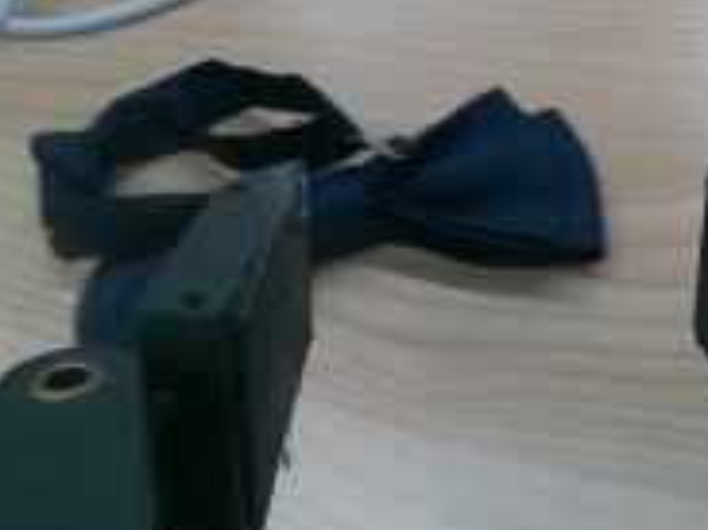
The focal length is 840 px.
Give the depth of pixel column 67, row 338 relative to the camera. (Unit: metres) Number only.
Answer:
0.200
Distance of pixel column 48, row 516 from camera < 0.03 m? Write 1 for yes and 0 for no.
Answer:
0
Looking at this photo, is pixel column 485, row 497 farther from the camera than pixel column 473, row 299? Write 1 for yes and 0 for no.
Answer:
0
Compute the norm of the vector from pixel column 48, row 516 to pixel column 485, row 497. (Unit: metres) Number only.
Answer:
0.107
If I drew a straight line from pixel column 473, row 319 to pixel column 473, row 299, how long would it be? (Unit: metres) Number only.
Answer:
0.005
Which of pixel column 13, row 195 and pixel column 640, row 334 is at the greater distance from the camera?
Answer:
pixel column 13, row 195
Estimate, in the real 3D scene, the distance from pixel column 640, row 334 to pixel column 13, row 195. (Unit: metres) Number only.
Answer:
0.169
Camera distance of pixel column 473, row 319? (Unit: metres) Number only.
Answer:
0.177
